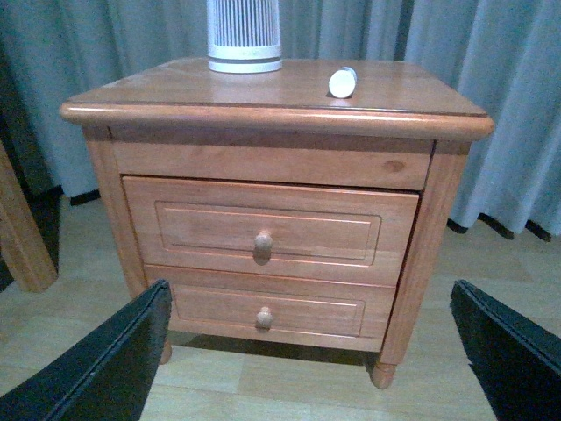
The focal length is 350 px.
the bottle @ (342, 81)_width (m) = 0.03
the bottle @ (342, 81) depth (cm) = 39
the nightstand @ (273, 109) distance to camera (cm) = 37
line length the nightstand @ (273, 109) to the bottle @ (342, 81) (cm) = 9
